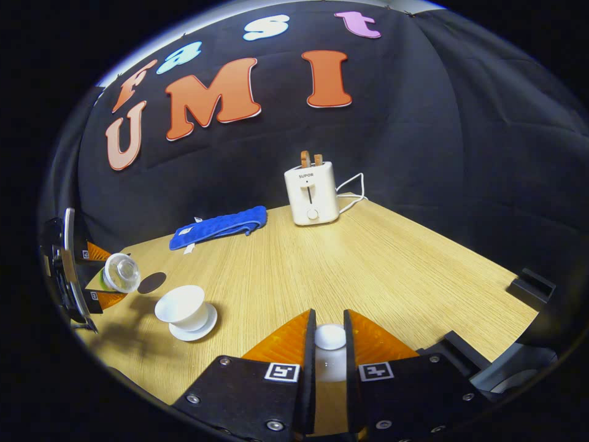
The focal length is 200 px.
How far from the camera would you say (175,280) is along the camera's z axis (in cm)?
37.8

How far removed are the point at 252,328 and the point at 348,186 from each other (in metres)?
0.784

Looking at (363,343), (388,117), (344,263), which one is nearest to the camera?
(363,343)

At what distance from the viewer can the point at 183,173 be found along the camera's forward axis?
689mm

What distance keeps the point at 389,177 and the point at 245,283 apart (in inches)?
30.57

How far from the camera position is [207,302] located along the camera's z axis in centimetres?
25.5

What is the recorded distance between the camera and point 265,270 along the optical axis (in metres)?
0.362

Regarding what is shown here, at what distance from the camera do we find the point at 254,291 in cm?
29.6

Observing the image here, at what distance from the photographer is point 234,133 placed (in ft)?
2.187

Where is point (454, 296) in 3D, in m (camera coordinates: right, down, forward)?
(0.196, 0.108, 0.166)

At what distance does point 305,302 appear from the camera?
0.802 feet

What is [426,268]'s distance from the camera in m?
0.241

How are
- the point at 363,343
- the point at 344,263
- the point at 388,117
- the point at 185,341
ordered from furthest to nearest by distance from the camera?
the point at 388,117, the point at 344,263, the point at 185,341, the point at 363,343

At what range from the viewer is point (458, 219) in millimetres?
586

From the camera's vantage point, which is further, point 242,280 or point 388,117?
point 388,117

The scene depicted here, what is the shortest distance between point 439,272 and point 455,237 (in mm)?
600

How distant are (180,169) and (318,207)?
1.932 ft

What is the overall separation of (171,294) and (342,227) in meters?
0.424

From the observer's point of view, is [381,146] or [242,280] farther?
[381,146]

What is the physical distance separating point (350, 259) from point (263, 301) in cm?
16.9

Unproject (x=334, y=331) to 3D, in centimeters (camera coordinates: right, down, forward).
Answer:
(2.4, 8.3, 10.9)

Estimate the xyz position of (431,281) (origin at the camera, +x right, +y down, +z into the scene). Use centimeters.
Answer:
(18.6, 9.6, 21.0)

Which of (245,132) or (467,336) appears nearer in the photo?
(467,336)
